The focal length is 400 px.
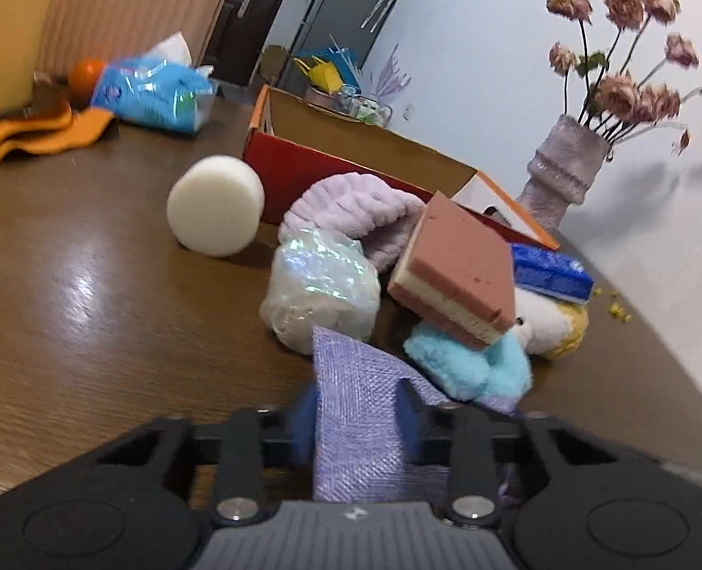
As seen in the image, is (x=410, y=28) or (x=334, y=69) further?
(x=334, y=69)

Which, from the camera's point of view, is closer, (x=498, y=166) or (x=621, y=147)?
(x=621, y=147)

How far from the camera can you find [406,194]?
0.879ft

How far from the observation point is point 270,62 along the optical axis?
3651mm

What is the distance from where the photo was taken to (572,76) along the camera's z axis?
3.055 feet

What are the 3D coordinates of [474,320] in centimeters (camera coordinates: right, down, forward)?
(6.8, 1.9, 21.4)

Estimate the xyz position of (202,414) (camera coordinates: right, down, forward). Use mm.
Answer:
(-65, 56, 161)

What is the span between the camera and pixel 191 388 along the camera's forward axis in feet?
0.555

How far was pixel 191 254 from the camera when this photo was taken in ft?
0.804

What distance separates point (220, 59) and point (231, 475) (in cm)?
485.3

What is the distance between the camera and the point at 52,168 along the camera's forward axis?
0.251m

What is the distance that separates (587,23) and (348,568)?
1.376 metres

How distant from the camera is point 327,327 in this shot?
200mm

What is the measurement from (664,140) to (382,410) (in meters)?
0.916

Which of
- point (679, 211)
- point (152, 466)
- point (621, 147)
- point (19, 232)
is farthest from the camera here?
point (621, 147)

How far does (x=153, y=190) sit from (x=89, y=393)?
194 millimetres

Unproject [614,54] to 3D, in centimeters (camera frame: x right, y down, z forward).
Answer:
(70.1, -62.4, 77.8)

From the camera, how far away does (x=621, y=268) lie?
0.734m

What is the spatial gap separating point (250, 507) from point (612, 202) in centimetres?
97.6

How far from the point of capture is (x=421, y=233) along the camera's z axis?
226 millimetres

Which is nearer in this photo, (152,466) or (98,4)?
(152,466)

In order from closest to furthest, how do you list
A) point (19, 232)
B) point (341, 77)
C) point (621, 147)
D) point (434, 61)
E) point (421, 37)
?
point (19, 232), point (621, 147), point (434, 61), point (421, 37), point (341, 77)

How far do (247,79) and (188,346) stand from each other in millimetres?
4733
